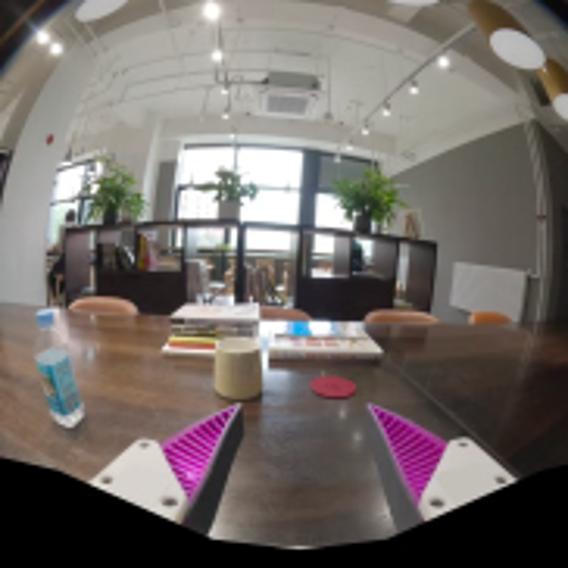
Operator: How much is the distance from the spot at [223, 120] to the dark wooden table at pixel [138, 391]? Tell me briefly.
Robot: Estimated: 6.412 m.
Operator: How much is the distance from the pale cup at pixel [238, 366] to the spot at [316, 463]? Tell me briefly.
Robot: Estimated: 0.204 m.
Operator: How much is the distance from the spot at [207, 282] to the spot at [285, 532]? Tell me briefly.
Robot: Estimated: 1.907 m.
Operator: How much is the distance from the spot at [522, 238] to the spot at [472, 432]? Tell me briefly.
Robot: Estimated: 3.516 m.
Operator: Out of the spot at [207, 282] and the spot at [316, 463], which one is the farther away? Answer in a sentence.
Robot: The spot at [207, 282] sits farther back.
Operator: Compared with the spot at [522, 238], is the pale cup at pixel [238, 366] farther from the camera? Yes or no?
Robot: no
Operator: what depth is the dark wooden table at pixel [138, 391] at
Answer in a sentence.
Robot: I'd estimate 0.415 m.
